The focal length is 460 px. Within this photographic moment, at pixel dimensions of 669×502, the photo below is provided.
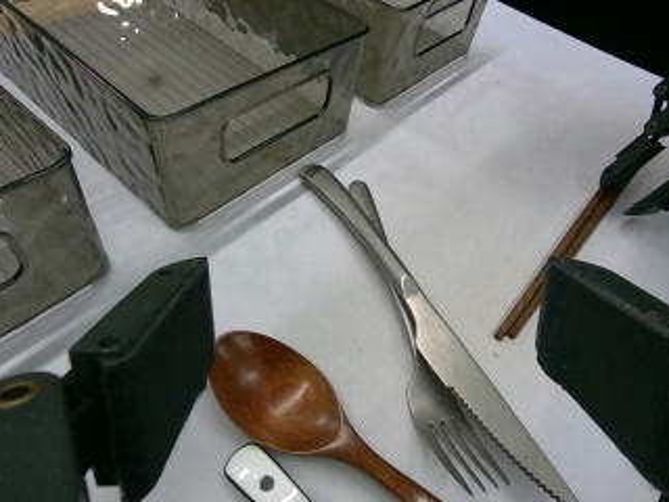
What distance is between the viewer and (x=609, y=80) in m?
0.437

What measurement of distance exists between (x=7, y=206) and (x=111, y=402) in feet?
0.461

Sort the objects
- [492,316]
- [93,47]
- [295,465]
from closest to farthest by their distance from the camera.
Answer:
[295,465]
[492,316]
[93,47]

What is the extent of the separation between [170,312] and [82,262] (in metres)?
0.164

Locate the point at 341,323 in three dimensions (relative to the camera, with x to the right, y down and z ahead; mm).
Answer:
(4, 37, 235)

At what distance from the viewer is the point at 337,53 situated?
0.852ft

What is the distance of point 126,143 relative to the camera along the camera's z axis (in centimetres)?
23.0

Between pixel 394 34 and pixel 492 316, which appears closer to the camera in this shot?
pixel 492 316

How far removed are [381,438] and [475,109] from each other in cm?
27.9

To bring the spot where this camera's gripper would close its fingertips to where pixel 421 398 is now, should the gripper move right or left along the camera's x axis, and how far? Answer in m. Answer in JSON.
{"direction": "right", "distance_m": 0.030}

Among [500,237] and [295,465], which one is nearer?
[295,465]

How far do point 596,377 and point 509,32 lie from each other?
18.88 inches

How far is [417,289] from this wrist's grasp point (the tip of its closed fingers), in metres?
0.129

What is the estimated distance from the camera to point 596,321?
0.079m

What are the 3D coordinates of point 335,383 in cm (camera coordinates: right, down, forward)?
(0.1, 6.3, 21.4)

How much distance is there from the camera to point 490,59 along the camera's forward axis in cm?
42.7

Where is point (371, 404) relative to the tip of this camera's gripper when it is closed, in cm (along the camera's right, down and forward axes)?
(0.6, 6.4, 9.7)

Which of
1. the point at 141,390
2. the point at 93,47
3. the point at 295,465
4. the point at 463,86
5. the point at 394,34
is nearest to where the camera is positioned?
the point at 141,390

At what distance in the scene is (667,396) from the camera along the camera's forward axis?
0.066 metres

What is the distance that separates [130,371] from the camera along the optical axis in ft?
0.209

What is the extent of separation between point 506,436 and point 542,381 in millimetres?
50

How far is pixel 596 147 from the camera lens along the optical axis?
0.365 meters

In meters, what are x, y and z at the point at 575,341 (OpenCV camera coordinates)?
(0.046, 0.017, 0.085)

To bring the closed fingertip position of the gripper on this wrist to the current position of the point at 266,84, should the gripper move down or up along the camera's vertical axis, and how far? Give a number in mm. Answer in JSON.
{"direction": "up", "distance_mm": 92}

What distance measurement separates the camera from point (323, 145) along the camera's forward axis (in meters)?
0.317

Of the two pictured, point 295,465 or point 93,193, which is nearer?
point 295,465

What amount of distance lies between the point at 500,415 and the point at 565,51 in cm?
41.7
